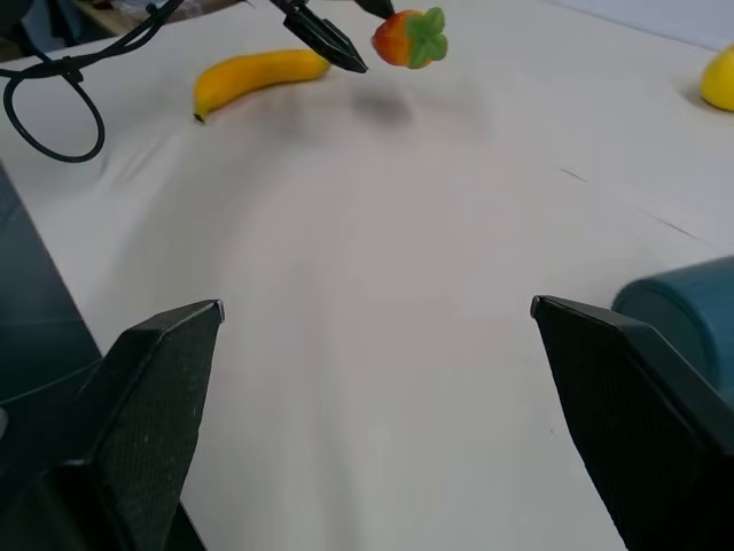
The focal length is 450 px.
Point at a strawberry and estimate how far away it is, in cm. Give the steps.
Location: (408, 40)
Edges: (372, 42), (445, 36)
Apparent size = √((445 − 372)² + (42 − 36)²) = 73 px
Actual size ≈ 6.8 cm
Distance = focal length × actual size ÷ apparent size = 450 × 6.8 ÷ 73 = 41.9 cm
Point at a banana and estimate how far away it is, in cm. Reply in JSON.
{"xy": [241, 75], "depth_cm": 45.7}
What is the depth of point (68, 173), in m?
0.404
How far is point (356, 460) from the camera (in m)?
0.228
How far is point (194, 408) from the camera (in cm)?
8.4
